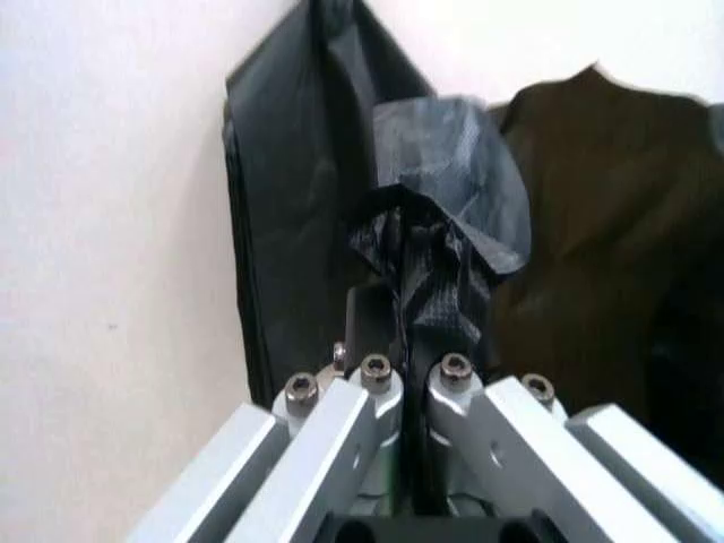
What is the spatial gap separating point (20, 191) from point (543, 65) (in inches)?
27.85

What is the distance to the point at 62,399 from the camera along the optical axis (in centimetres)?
43.2

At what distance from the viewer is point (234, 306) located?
19.20 inches

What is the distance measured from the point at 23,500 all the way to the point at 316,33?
54.1cm

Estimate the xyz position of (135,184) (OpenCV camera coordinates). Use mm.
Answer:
(-254, -78, 412)

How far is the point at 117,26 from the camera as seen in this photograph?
1.226ft

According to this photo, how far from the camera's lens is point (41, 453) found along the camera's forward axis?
436 mm

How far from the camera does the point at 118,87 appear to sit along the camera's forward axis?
386 millimetres

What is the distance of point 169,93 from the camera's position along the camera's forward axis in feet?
1.327

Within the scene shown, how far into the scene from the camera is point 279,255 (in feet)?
1.385

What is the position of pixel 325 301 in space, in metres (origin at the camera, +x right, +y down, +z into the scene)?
(-0.046, 0.025, 0.495)

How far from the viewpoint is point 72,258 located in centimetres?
40.5

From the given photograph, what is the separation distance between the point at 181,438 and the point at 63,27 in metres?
0.381

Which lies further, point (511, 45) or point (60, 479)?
point (511, 45)

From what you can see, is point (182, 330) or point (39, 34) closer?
point (39, 34)

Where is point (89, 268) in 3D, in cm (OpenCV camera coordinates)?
(-30.6, -0.7, 41.3)

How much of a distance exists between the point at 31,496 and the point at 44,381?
0.376ft

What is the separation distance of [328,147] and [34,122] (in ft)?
0.983

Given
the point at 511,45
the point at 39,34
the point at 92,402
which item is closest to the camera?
the point at 39,34

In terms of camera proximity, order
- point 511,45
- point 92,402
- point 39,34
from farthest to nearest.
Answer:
1. point 511,45
2. point 92,402
3. point 39,34

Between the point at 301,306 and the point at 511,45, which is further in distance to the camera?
the point at 511,45

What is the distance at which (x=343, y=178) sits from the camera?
458 millimetres

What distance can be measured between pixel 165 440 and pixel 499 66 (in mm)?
630
